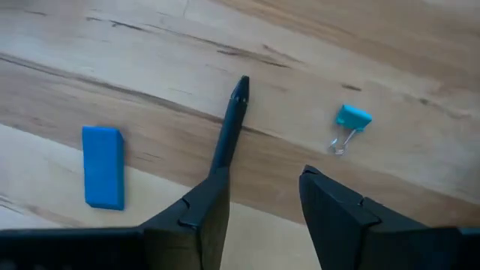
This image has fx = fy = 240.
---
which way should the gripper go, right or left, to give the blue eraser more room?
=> right
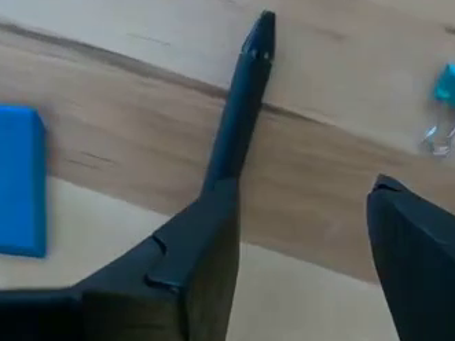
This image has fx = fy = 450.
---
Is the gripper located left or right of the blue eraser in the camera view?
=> right
